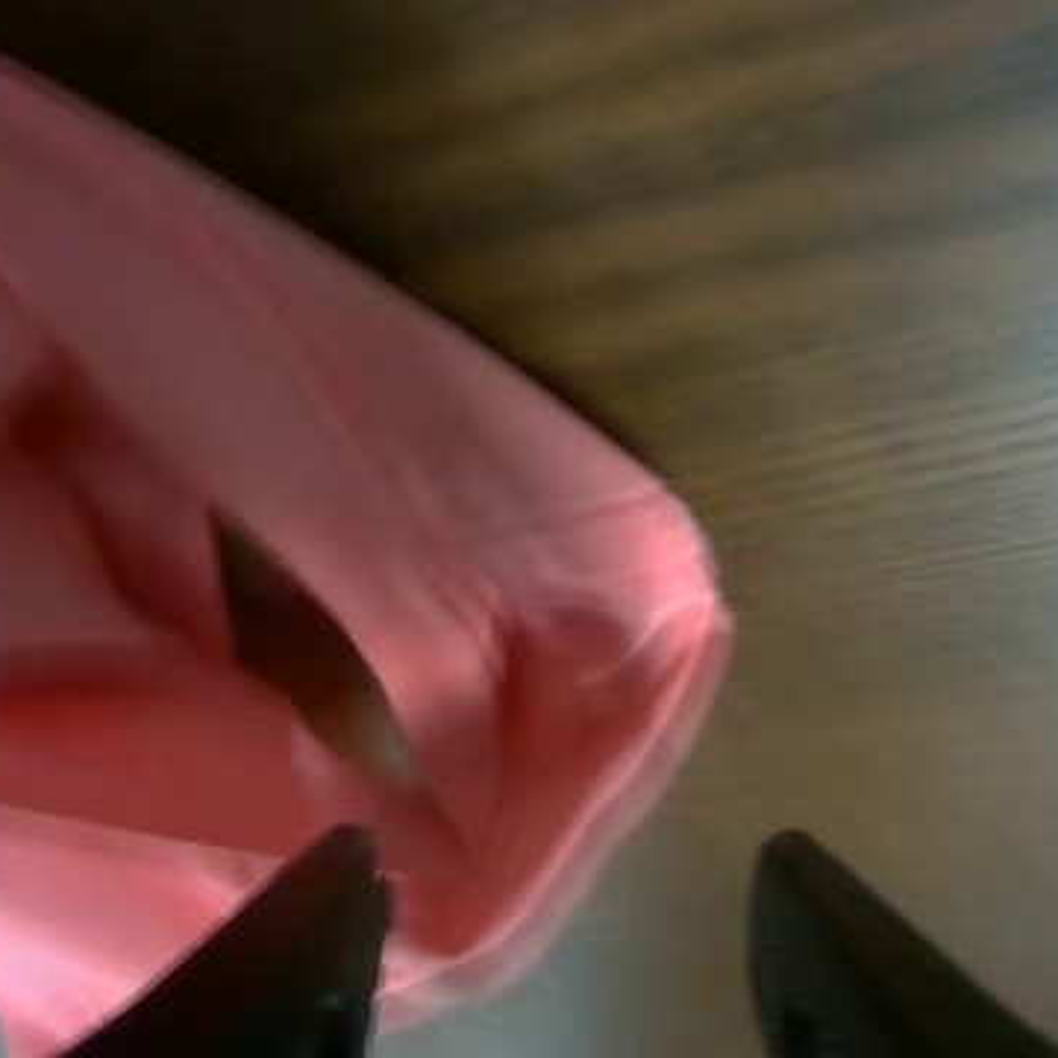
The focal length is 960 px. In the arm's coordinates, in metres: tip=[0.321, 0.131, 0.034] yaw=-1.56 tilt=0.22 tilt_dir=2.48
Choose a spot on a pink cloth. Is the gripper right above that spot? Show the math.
Pink cloth: at (1, 351)
Spot straight below the gripper: (607, 620)
Offset right in the picture ≈ -0.074 m
Offset up in the picture ≈ 0.035 m
Picture right, in the arm's axes = (cos(yaw), sin(yaw)) = (cos(-1.56), sin(-1.56)) = (0.011, -1.000)
Picture up, in the arm's axes = (-sin(yaw), cos(yaw)) = (1.000, 0.011)
Move = offset right · picture right + offset up · picture up = -0.074 · (0.011, -1.000) + 0.035 · (1.000, 0.011) = (0.034, 0.074) m
Goal = tip + move = (0.321, 0.131) + (0.034, 0.074) = (0.355, 0.205) m
Distance to move = √(0.034² + 0.074²) = 0.081 m
Lined up (within 0.02 m)? 0.081 ≥ 0.02, so no
